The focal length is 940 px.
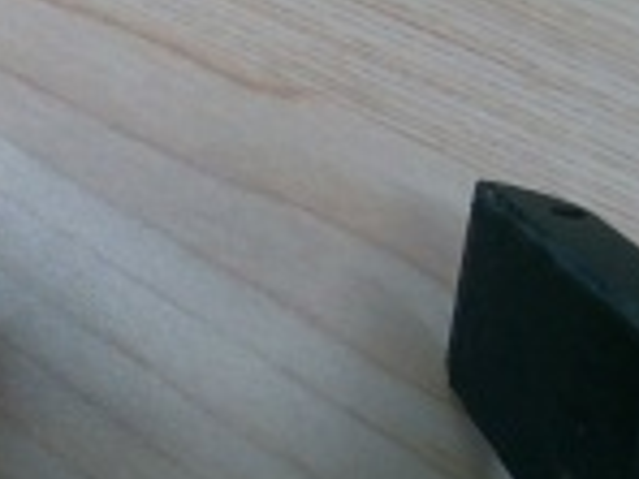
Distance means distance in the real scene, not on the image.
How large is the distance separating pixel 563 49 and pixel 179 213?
61mm

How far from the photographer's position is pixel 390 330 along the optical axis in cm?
11.5

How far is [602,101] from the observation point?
5.39 inches

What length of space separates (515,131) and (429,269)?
0.083 feet

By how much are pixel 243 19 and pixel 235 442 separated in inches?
2.41

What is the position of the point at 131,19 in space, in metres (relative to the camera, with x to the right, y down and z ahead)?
(-0.027, -0.031, 0.130)

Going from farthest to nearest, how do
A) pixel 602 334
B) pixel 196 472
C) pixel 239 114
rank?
pixel 239 114 → pixel 196 472 → pixel 602 334

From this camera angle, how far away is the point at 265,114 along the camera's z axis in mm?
126

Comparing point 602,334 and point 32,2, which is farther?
point 32,2

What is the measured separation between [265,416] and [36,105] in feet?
0.17

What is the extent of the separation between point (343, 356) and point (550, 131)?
4.4 centimetres

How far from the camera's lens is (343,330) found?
114mm

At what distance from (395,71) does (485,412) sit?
52 millimetres

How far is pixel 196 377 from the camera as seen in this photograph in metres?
0.11

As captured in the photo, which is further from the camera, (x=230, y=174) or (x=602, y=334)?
(x=230, y=174)

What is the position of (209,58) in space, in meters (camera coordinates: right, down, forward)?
(-0.015, -0.025, 0.129)

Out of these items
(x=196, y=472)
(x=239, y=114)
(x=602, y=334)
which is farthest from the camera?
(x=239, y=114)

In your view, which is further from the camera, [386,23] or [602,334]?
[386,23]

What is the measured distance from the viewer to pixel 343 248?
0.12 meters

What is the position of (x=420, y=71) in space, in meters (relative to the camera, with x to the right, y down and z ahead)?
(0.013, -0.023, 0.134)

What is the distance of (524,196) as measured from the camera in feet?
0.31

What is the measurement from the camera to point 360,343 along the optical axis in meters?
0.11

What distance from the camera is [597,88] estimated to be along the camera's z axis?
138 mm
